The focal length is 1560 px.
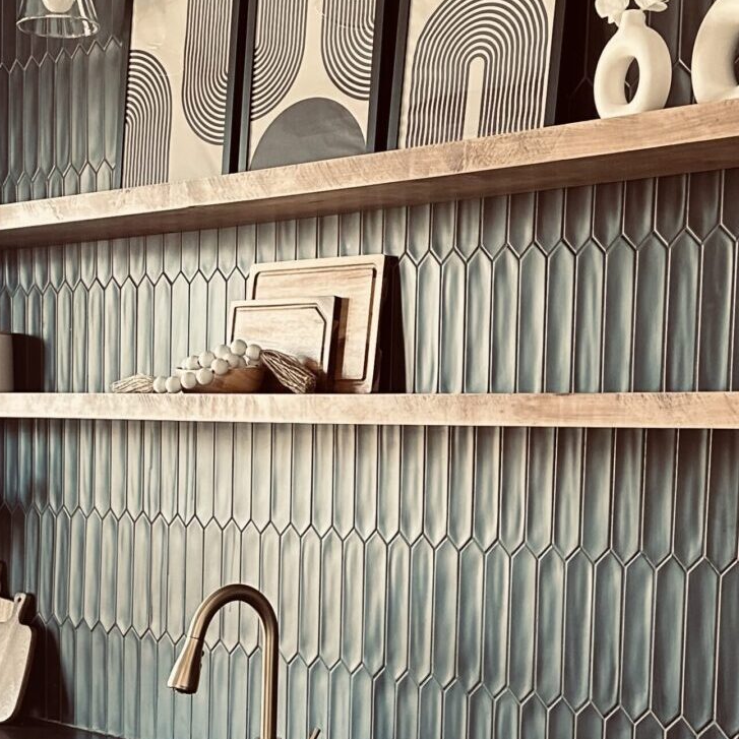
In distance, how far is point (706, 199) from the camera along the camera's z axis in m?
2.14

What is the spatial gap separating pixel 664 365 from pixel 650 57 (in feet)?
1.35

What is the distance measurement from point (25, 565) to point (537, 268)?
4.74ft

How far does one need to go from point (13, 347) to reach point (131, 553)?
1.76 ft

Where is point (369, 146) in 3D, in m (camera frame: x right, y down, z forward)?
(0.00, -0.35, 2.51)

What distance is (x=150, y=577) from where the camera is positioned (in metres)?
2.96

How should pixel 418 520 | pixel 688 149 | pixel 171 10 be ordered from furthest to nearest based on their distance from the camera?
1. pixel 171 10
2. pixel 418 520
3. pixel 688 149

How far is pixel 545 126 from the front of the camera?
7.17 ft

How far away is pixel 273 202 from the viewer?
250 centimetres

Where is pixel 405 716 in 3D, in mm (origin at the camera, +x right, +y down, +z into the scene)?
(57, 560, 2475)

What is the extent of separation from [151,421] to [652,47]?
1186 mm

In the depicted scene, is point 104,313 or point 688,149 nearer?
point 688,149

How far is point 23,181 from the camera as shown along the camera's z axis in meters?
3.27

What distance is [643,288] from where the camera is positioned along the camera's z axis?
220cm

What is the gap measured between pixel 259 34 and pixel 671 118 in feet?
3.41

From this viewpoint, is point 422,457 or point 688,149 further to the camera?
point 422,457

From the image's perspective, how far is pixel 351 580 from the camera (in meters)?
2.58

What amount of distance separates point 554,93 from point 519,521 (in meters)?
0.63

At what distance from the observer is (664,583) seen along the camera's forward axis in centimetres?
215

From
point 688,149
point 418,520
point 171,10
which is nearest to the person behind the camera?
point 688,149

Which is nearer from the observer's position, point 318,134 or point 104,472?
point 318,134

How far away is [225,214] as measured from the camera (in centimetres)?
268

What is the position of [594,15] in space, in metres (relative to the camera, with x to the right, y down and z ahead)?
(0.32, -0.50, 2.30)
